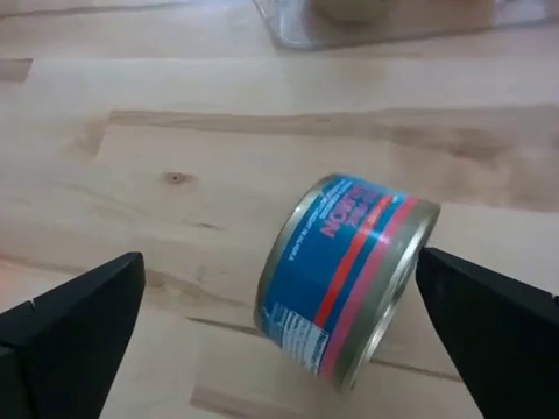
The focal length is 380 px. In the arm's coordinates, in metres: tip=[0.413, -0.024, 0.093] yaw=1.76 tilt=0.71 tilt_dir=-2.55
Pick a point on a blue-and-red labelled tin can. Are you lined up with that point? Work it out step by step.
Blue-and-red labelled tin can: at (344, 279)
Going straight down, the gripper lands at: (306, 277)
Error right in the picture ≈ 0.012 m
Error up in the picture ≈ -0.001 m
Picture right, in the arm's axes = (cos(yaw), sin(yaw)) = (cos(1.76), sin(1.76)) = (-0.188, 0.982)
Picture up, in the arm's axes = (-sin(yaw), cos(yaw)) = (-0.982, -0.188)
Move = error right × picture right + error up × picture up = 0.012 × (-0.188, 0.982) + (-0.001) × (-0.982, -0.188) = (-0.001, 0.012) m
New position = tip + move = (0.413, -0.024) + (-0.001, 0.012) = (0.412, -0.012) m
Length of the move = √((-0.001)² + 0.012²) = 0.012 m
Lined up (within 0.02 m)? 0.012 < 0.02, so yes
